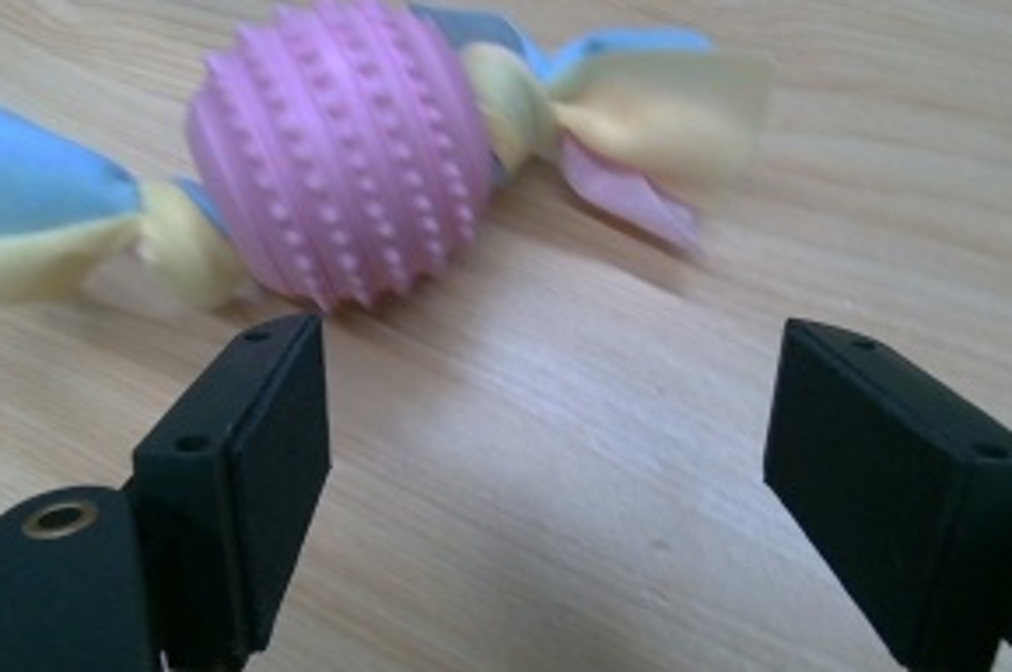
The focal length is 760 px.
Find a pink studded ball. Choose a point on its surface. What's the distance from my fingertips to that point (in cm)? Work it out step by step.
Where the fingertips would meet: at (545, 387), depth ≈ 11.2 cm
Pink studded ball: at (341, 145), depth ≈ 12.5 cm
Ahead = object depth - fingertip depth = 12.5 - 11.2 = 1.3 cm
Right of the fingertips ≈ -3.2 cm
Down from the fingertips ≈ -3.9 cm
Straight-line distance = √(ahead² + right² + down²) = √(1.3² + (-3.2)² + (-3.9)²) = 5.2 cm
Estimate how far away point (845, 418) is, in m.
0.085
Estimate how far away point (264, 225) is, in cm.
12.7
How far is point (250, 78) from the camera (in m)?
0.128
